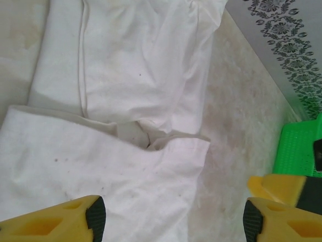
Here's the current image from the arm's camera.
Prompt: Compute the depth of the t-shirt near [137, 76] in camera coordinates. In inches, please. Leave out the unit.
Response: 10.2

Prompt: In the eye-in-hand camera, how far vertically is the t-shirt near [137, 76] from the gripper's approach line, in inches?
Response: 0.5 up

Prompt: What lateral offset separates the t-shirt near [137, 76] from the gripper's fingertips, in inches?
Response: 1.7 left

